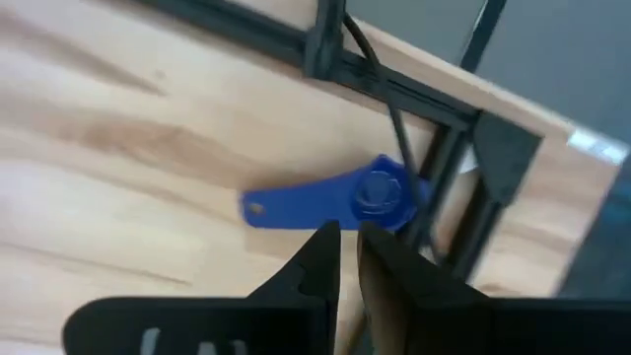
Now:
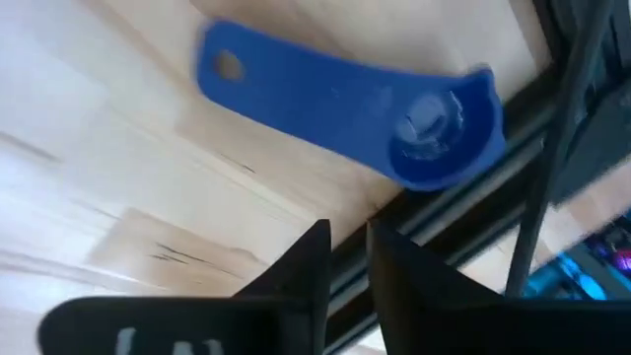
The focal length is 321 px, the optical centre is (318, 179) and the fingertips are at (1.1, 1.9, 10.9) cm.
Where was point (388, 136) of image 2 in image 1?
[349, 204]
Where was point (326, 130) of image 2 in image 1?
[315, 214]
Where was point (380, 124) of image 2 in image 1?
[341, 200]
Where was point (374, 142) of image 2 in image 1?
[341, 210]
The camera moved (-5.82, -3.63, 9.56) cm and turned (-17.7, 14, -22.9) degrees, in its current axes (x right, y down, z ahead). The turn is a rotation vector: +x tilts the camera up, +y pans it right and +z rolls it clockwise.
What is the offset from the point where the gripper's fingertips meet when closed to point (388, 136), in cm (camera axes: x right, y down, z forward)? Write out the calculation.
In image 1: (349, 204)
Lens distortion: small
Corrected for the turn = (349, 204) rotated by (17.7, -14, 22.9) degrees = (279, 100)
Shift in x = 279 - 388 = -109 px
Pixels from centre = 279 - 318 = -39 px
Depth = (focal length * move right - pixels from centre * move ahead) / shift = (321 * (-5.82) - (-39) * 9.56) / (-109) = (-1868.22 - (-372.84)) / (-109) = -1495.38 / (-109) = 13.7 cm
Right of the camera = (x - centre x) * depth / focal length = (388 - 318) * 13.7 / 321 = 3.0 cm
Down from the camera = (y - centre y) * depth / focal length = (136 - 179) * 13.7 / 321 = -1.8 cm
From the fingertips = (right, down, depth) - fingertips = (3.0, -1.8, 13.7) - (1.1, 1.9, 10.9) = (1.9, -3.7, 2.8) cm
Is that point where the fingertips would close? no
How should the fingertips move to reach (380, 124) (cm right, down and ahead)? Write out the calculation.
In image 1: (341, 200)
Lens distortion: small
Corrected for the turn = (341, 200) rotated by (17.7, -14, 22.9) degrees = (273, 93)
Shift in x = 273 - 380 = -107 px
Pixels from centre = 273 - 318 = -45 px
Depth = (focal length * move right - pixels from centre * move ahead) / shift = (321 * (-5.82) - (-45) * 9.56) / (-107) = (-1868.22 - (-430.2)) / (-107) = -1438.02 / (-107) = 13.4 cm
Right of the camera = (x - centre x) * depth / focal length = (380 - 318) * 13.4 / 321 = 2.6 cm
Down from the camera = (y - centre y) * depth / focal length = (124 - 179) * 13.4 / 321 = -2.3 cm
From the fingertips = (right, down, depth) - fingertips = (2.6, -2.3, 13.4) - (1.1, 1.9, 10.9) = (1.5, -4.2, 2.5) cm
Is that point where the fingertips would close? no
